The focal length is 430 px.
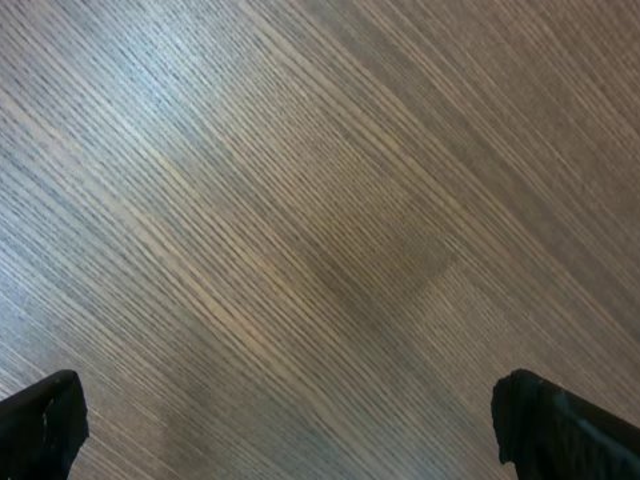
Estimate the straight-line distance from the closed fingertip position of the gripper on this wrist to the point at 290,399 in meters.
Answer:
0.108

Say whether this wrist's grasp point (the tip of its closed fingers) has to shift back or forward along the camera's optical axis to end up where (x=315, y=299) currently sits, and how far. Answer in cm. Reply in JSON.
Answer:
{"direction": "forward", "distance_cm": 9.8}

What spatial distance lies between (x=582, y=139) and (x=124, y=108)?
0.204 meters

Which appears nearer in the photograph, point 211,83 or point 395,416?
point 211,83

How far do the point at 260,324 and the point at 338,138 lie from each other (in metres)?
0.088

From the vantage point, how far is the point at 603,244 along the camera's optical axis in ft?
0.699

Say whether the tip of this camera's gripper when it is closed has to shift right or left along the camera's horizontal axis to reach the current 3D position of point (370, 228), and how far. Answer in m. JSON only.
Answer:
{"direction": "right", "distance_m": 0.028}

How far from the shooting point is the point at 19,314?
17.3cm

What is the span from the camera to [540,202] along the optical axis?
8.09 inches

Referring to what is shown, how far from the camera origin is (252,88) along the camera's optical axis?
179mm

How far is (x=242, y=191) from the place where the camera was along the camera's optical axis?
0.183 meters

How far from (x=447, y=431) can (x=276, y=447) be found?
8.2 cm

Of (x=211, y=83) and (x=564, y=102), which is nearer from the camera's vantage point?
(x=211, y=83)

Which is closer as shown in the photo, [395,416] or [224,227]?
[224,227]

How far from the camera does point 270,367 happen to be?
0.193m

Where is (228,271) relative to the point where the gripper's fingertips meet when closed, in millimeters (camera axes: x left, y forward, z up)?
(34, 91, 20)

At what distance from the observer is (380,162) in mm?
191

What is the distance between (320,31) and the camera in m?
0.181

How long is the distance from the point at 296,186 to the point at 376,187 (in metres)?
0.035

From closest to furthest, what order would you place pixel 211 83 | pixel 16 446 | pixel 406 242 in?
pixel 16 446 → pixel 211 83 → pixel 406 242

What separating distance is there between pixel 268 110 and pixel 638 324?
20.7 cm

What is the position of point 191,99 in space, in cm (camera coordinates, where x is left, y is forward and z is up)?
(5.3, 17.6, 5.8)

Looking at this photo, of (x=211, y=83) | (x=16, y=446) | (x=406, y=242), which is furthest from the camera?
(x=406, y=242)

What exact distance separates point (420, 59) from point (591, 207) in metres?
0.107

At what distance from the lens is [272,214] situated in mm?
186

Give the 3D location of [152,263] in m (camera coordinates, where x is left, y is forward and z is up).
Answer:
(0.071, 0.180, -0.010)

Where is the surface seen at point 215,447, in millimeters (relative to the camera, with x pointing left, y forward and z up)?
(47, 193, -94)
